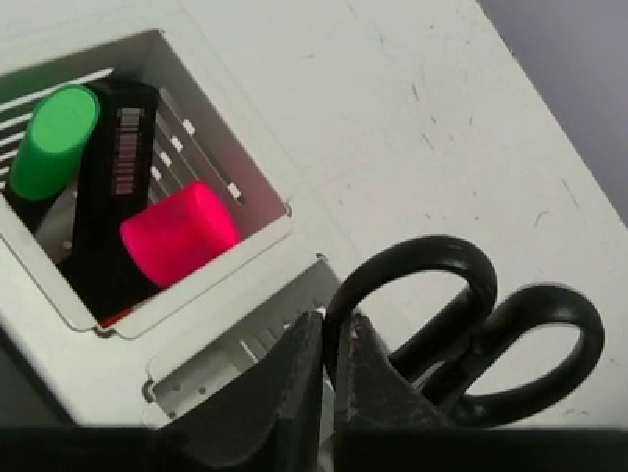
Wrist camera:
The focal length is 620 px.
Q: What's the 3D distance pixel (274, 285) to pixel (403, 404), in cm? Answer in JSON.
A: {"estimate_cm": 11}
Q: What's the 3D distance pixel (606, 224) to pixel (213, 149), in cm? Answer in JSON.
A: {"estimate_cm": 47}
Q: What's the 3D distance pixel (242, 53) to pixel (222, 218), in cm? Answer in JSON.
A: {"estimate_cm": 22}
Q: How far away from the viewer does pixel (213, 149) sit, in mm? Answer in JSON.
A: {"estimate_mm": 217}
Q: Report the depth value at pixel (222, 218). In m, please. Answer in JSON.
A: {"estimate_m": 0.21}
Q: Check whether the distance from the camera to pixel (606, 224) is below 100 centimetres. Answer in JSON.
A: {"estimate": true}
